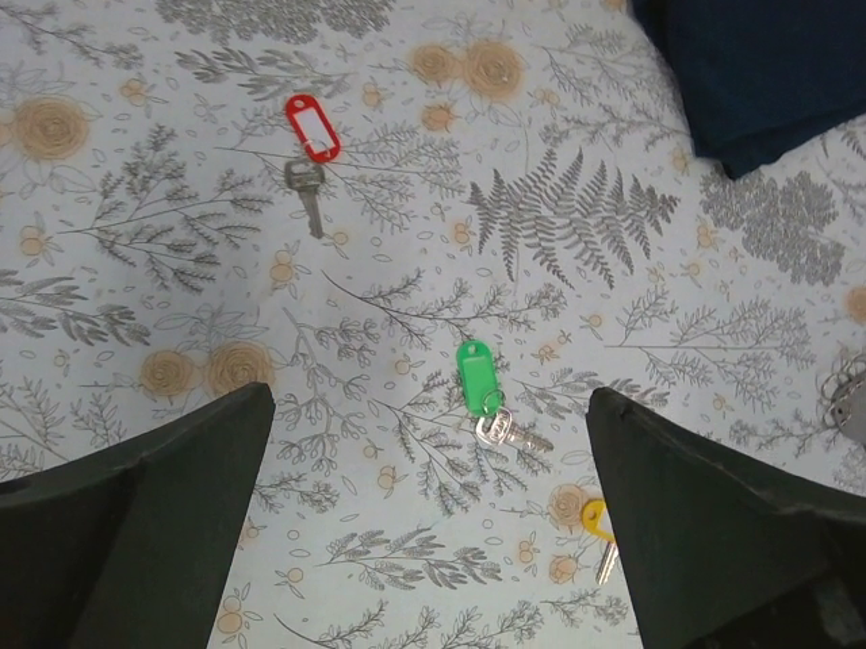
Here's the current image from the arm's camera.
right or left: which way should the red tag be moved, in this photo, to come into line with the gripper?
right
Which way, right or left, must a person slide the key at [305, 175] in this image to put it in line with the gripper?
right
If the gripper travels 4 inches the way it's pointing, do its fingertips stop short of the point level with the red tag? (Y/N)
Y
